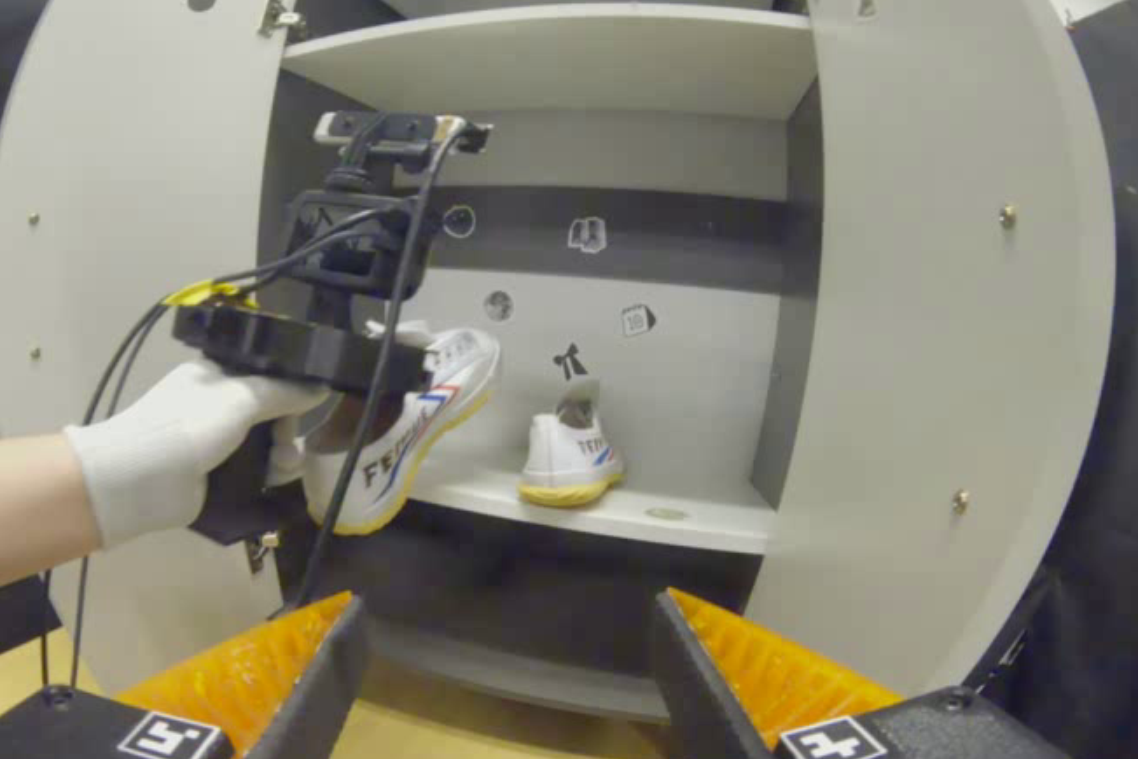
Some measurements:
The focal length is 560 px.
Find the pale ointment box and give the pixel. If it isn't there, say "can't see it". can't see it
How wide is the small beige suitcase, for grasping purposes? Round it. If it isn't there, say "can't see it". can't see it
